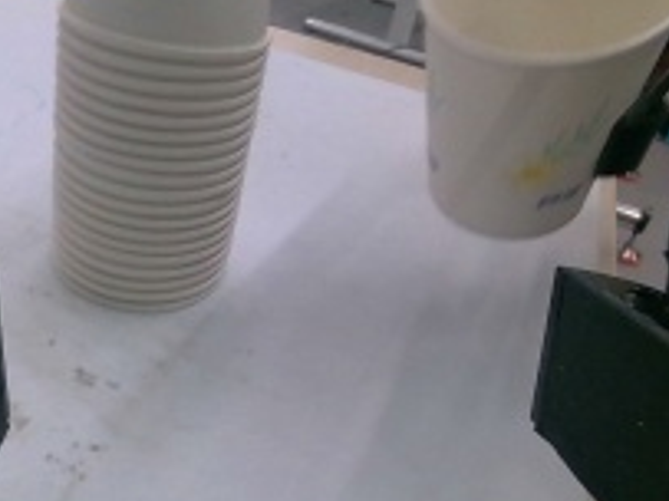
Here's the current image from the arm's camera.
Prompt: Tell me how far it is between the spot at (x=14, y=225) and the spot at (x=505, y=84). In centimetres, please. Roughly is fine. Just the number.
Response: 20

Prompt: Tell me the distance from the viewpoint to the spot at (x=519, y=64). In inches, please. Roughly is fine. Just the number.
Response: 8

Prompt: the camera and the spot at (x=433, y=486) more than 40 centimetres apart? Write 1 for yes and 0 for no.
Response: 0

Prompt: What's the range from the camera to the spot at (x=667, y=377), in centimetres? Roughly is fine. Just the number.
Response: 9

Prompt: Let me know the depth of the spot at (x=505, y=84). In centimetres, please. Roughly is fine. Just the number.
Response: 21

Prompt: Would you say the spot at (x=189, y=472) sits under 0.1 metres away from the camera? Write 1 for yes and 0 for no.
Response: 0

